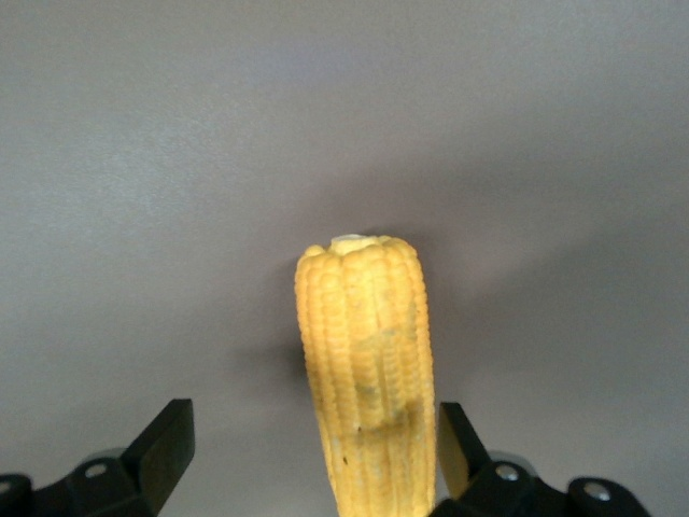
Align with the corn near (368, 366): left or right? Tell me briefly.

Right, no doubt.

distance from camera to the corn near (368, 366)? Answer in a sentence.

I'd estimate 14.9 cm.

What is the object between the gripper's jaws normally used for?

Eating as food.

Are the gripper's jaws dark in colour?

Yes, they are black.

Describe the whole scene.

A yellow ear of corn with no husk lies on a plain grey surface, running off the bottom edge of the view. The black jaws of a gripper reach in from the lower left and lower right, on either side of it. Soft shadows fall across the surface, and nothing else is in view.

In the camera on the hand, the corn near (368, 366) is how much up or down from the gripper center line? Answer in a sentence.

You need 2.3 cm up.

